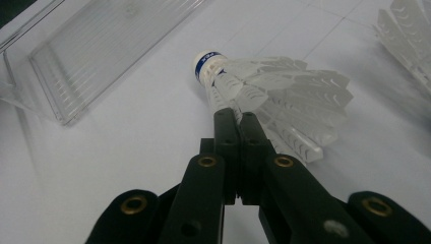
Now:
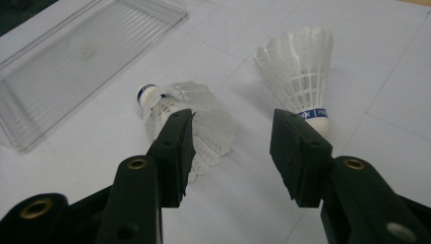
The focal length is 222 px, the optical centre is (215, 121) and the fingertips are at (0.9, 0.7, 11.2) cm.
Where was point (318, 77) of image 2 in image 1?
out of view
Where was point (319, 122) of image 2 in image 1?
out of view
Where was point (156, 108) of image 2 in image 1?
[227, 85]
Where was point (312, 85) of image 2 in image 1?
out of view
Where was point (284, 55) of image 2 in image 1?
out of view
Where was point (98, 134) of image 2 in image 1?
[146, 110]
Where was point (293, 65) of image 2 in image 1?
out of view
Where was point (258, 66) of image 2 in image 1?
[389, 23]
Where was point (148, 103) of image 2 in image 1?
[212, 79]
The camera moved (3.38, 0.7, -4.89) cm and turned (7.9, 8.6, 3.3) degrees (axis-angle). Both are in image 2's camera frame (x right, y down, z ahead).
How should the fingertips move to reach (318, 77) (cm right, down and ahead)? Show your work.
Match in image 1: out of view, so can't triangulate
Depth by eye ~ 15.7 cm
Right of the camera = (x - centre x) * depth / focal length = (318 - 215) * 15.7 / 222 = 7.3 cm
Down from the camera = (y - centre y) * depth / focal length = (77 - 121) * 15.7 / 222 = -3.1 cm
Offset = (right, down, depth) - fingertips = (7.3, -3.1, 15.7) - (0.9, 0.7, 11.2) = (6.4, -3.8, 4.5) cm
Between the fingers? no
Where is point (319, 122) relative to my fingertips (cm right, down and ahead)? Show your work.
Match in image 1: out of view, so can't triangulate
Depth by eye ~ 15.2 cm
Right of the camera = (x - centre x) * depth / focal length = (319 - 215) * 15.2 / 222 = 7.1 cm
Down from the camera = (y - centre y) * depth / focal length = (122 - 121) * 15.2 / 222 = 0.1 cm
Offset = (right, down, depth) - fingertips = (7.1, 0.1, 15.2) - (0.9, 0.7, 11.2) = (6.2, -0.6, 4.0) cm
Between the fingers? no
